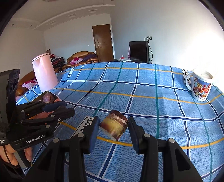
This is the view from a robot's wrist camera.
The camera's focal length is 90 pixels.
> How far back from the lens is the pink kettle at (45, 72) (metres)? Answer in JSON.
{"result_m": 0.356}
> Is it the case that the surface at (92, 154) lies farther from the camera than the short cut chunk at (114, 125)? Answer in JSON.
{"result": true}
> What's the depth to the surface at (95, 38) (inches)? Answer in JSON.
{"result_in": 136.8}
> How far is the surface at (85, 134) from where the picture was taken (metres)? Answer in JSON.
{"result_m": 0.079}
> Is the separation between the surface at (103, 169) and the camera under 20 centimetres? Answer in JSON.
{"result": true}
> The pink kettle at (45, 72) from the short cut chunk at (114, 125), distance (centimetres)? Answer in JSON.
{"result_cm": 48.8}
